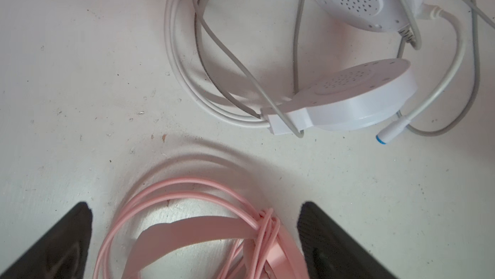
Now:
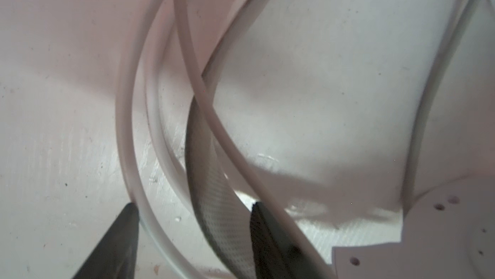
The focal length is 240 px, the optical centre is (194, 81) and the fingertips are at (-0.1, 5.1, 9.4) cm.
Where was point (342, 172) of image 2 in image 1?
[264, 73]
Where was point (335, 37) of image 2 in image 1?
[254, 5]
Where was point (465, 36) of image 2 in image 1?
[305, 8]
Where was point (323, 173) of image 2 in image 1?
[256, 74]
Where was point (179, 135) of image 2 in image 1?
[184, 47]
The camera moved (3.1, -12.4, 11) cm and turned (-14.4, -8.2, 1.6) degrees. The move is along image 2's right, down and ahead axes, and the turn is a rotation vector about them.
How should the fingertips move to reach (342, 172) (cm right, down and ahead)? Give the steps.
Same point in image 1: (264, 73)
Lens distortion: small
Corrected for the turn = (264, 73) rotated by (14.4, 8.2, -1.6) degrees = (306, 6)
Disparity in y = 6 - 172 = -166 px
Pixels from centre = 6 - 81 = -75 px
Depth = (focal length · move down - pixels from centre · move ahead) / disparity = (240 · (-12.4) - (-75) · 11) / (-166) = (-2976 - (-825)) / (-166) = -2151 / (-166) = 13.0 cm
Right of the camera ≈ 8.0 cm
Down from the camera ≈ 4.6 cm
From the fingertips = (right, down, depth) - fingertips = (8.0, 4.6, 13.0) - (-0.1, 5.1, 9.4) = (8.1, -0.5, 3.6) cm
Between the fingers? no
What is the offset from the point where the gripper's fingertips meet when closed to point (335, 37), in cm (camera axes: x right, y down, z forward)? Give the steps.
Same point in image 1: (254, 5)
Lens distortion: small, but non-square pixels can throw off triangulation
Depth by eye ≈ 11.6 cm
Right of the camera ≈ 6.8 cm
Down from the camera ≈ -1.9 cm
From the fingertips = (right, down, depth) - fingertips = (6.8, -1.9, 11.6) - (-0.1, 5.1, 9.4) = (6.9, -7.0, 2.2) cm
Between the fingers? no
